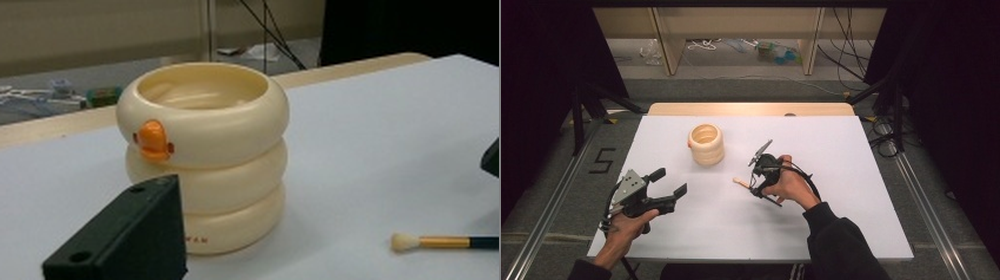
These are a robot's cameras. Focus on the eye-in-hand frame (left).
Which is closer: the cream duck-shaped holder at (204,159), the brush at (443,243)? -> the cream duck-shaped holder
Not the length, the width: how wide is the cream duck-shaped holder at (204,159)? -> around 9.5 centimeters
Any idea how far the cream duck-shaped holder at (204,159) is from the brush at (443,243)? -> around 16.8 centimeters
